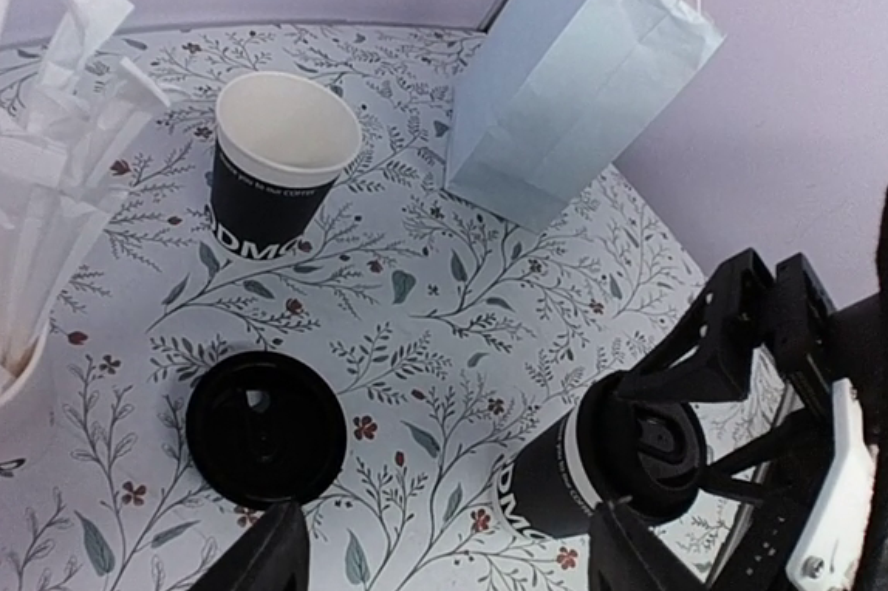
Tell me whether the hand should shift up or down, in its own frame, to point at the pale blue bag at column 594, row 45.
up

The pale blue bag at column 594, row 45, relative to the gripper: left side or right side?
right

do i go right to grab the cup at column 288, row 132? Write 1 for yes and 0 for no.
0

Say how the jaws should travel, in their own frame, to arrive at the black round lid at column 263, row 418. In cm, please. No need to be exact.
11 to the left; 11 down; 15 forward

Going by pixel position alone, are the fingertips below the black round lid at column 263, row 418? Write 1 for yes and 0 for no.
1

